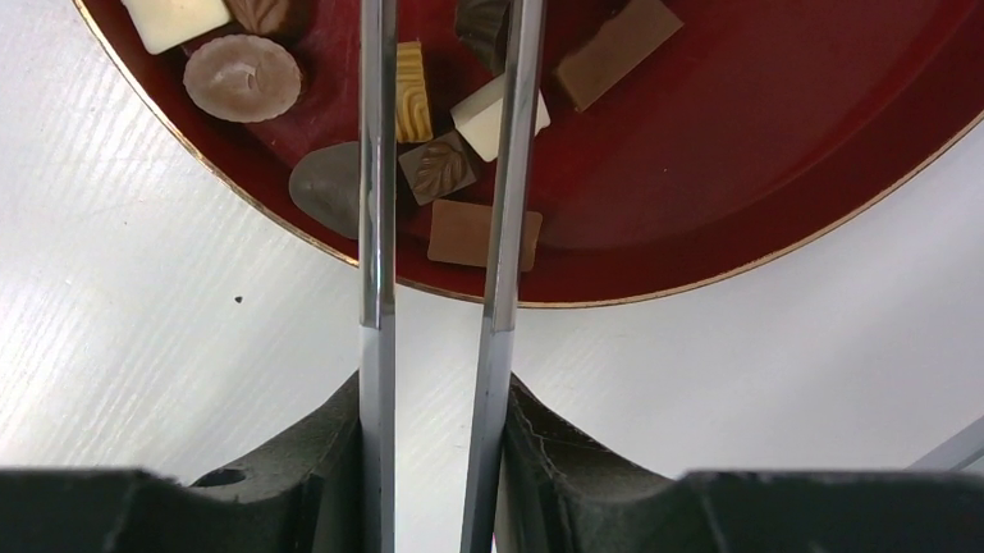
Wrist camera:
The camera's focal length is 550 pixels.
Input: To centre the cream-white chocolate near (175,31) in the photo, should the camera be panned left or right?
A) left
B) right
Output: A
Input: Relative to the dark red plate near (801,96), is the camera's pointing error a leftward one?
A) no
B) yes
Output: B
